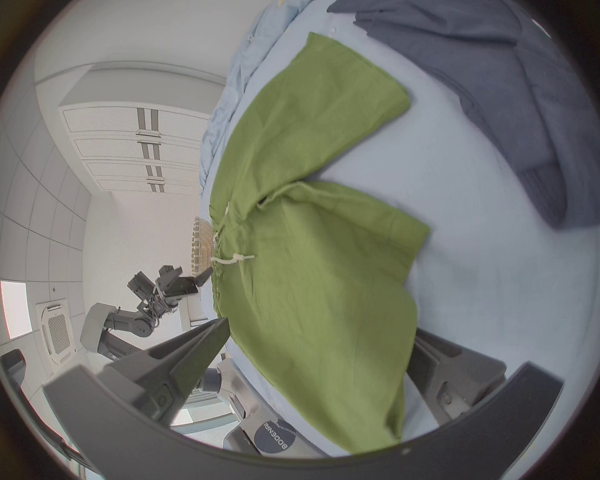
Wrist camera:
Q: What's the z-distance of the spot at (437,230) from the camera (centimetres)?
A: 7.3
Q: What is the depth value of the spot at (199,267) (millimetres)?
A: 470
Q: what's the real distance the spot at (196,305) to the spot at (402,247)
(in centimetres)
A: 372.8
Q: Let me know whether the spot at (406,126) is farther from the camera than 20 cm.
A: No
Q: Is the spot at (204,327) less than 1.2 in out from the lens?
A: No
